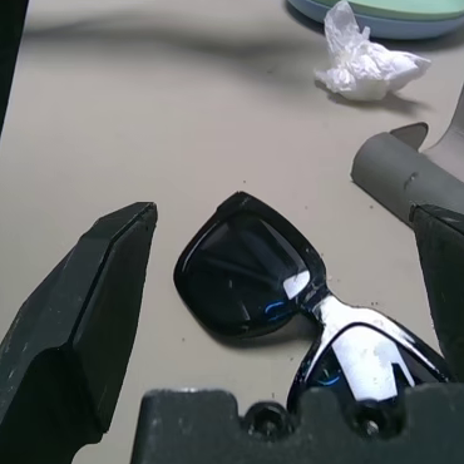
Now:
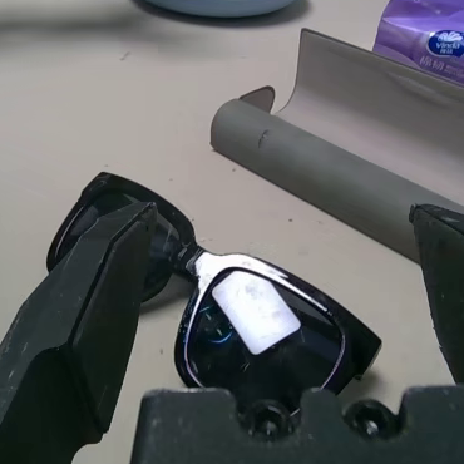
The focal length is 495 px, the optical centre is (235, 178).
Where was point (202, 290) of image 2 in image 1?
[326, 340]
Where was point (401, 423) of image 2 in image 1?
on the gripper
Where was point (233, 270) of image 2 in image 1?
[362, 325]
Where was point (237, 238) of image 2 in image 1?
[364, 286]
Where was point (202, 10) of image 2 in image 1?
hidden
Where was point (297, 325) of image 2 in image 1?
hidden
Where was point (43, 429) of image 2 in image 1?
on the gripper
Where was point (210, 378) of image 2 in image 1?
hidden
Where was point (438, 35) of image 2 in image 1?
out of view
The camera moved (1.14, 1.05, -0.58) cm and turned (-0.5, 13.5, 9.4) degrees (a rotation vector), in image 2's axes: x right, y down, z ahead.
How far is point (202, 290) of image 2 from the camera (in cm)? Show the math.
Same point in image 1: (326, 340)
Lens distortion: small
Corrected for the turn = (326, 340) rotated by (0.5, -13.5, -9.4) degrees = (233, 325)
Parallax in y = 325 - 290 = 35 px
Pixels from centre = 325 - 178 = 147 px
Depth = (focal length * move down - pixels from centre * move ahead) / parallax = (495 * 1.05 - 147 * (-0.58)) / 35 = (519.75 - (-85.26)) / 35 = 605.01 / 35 = 17.3 cm
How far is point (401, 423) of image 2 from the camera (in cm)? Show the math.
Same point in image 1: it moves with the camera, so can't triangulate
Depth by eye: about 5.7 cm
